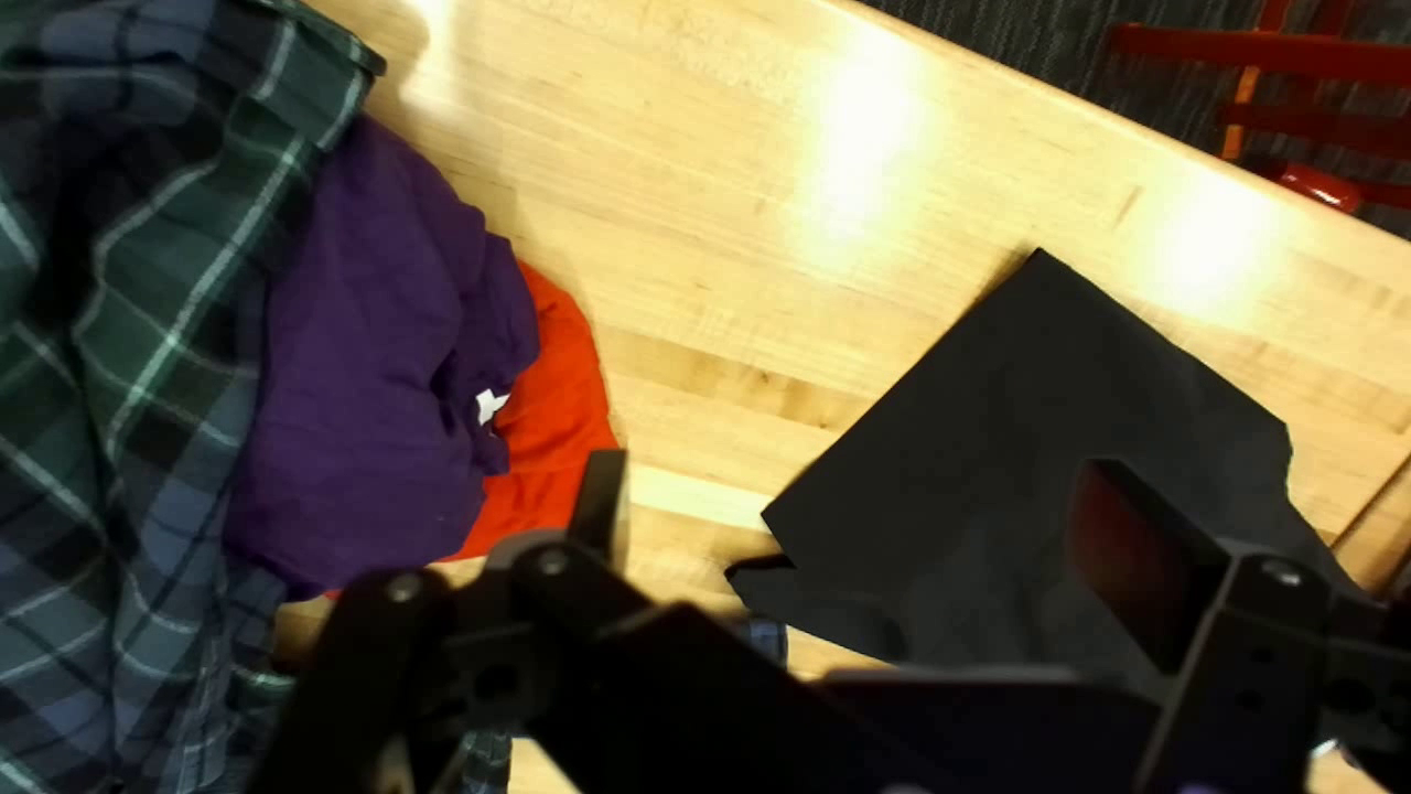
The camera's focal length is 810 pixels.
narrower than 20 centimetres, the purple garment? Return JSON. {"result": true}
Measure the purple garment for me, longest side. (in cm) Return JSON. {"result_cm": 20.0}
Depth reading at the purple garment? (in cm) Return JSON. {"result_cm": 31.0}
